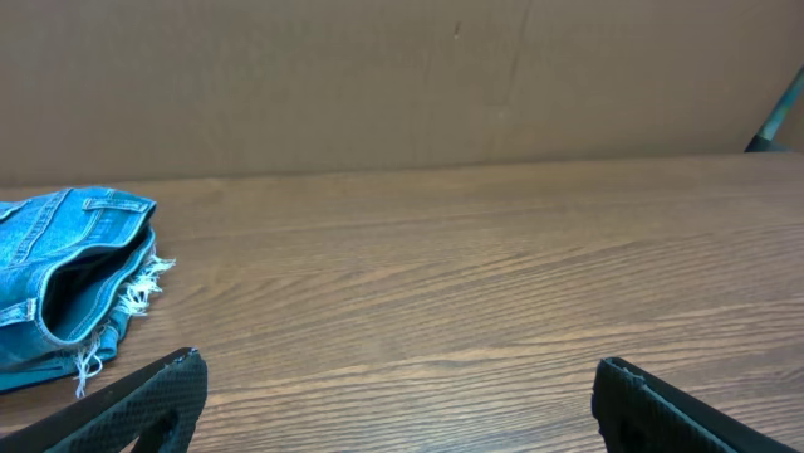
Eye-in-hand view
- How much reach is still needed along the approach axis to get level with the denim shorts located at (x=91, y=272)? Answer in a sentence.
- The forward distance from the fingertips along the tool axis to the denim shorts is 197 millimeters.
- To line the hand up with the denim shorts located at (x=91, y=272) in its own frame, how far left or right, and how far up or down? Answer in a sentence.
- The alignment correction needed for the denim shorts located at (x=91, y=272) in the tool frame is 244 millimeters left and 98 millimeters down.
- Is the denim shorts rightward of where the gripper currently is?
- No.
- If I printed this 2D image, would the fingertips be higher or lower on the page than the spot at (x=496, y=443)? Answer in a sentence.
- The fingertips are higher in the 2D image.
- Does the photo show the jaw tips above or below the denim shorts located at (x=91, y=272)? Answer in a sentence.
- The jaw tips appear below the denim shorts located at (x=91, y=272) in the photo.
